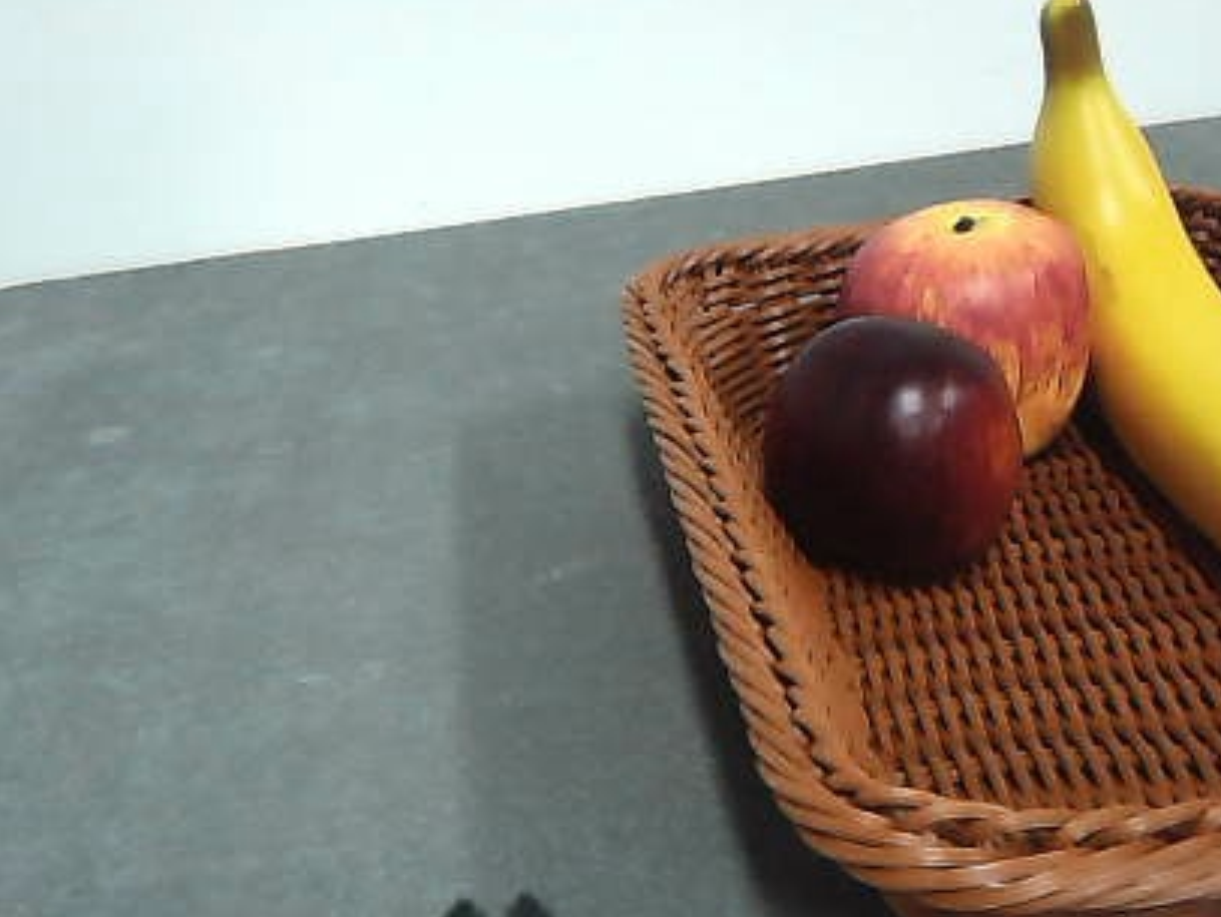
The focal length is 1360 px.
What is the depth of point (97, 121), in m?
0.676
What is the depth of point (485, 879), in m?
0.303
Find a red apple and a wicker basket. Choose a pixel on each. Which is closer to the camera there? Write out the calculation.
Red apple: pixel (972, 266), depth ≈ 36.8 cm
Wicker basket: pixel (1114, 762), depth ≈ 29.3 cm
Comparison: 29.3 < 36.8
Closer: wicker basket
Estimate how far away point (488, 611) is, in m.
0.397
